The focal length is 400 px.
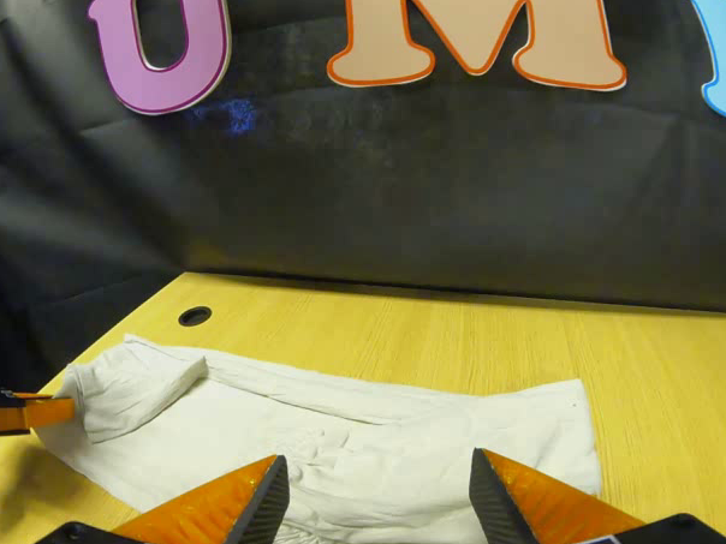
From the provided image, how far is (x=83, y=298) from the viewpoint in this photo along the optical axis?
64.4 cm

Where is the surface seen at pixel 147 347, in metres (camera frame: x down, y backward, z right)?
(0.111, -0.460, -0.296)

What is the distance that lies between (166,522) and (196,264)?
62.0cm

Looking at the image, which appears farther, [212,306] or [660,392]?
[212,306]

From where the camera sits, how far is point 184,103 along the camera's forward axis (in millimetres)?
467

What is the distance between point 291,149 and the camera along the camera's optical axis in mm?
487

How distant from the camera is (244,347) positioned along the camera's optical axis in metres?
0.492

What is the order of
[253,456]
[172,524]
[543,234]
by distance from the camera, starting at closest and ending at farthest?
[172,524] < [253,456] < [543,234]

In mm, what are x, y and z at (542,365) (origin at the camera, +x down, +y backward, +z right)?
(122, -408, 212)

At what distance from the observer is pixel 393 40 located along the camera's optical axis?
375 millimetres

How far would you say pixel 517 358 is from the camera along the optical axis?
1.398 ft

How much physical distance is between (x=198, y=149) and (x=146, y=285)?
339mm

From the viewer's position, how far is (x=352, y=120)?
44.8 cm

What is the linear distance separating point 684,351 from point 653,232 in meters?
0.192

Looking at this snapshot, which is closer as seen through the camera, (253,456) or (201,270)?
(253,456)

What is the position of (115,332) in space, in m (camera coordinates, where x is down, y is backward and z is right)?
(0.103, -0.538, -0.409)

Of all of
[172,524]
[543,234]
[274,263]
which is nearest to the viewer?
[172,524]

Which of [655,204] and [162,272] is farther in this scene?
[162,272]

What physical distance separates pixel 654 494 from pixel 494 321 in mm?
327

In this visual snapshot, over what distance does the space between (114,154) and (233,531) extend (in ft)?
2.194

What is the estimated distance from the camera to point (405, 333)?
0.492 metres

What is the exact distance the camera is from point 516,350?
0.439 meters

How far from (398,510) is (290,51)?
0.556 metres
